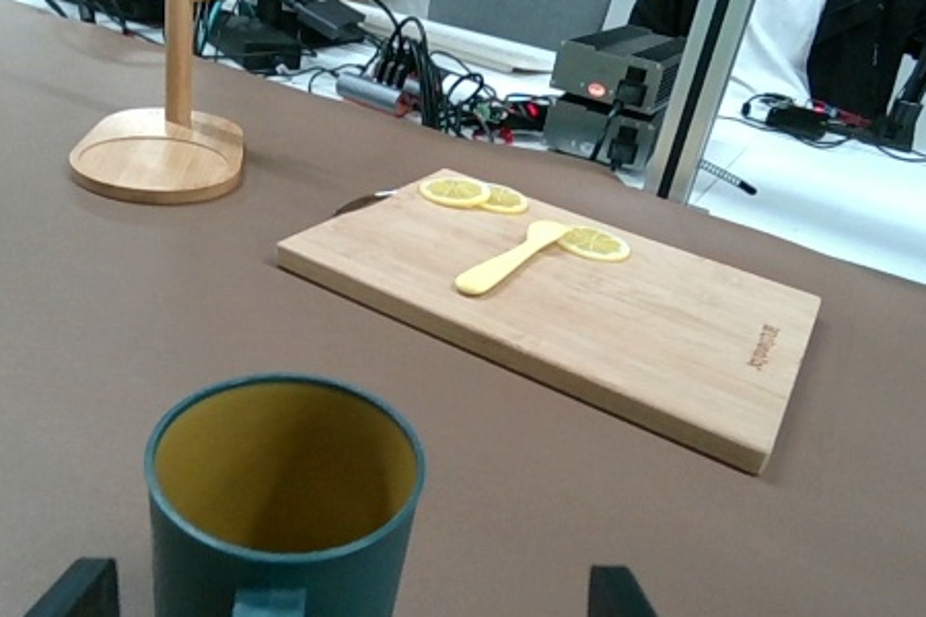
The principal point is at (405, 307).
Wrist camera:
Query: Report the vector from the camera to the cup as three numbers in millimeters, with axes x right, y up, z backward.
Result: [-43, -62, -288]
